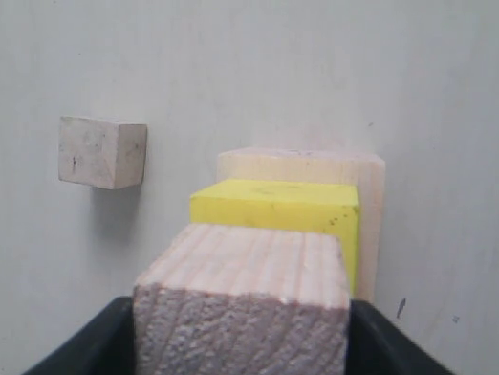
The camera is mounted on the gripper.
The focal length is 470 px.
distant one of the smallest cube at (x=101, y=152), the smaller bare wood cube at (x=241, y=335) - the smallest cube
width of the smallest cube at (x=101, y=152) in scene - 0.05 meters
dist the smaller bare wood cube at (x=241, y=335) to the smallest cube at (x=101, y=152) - 0.21 meters
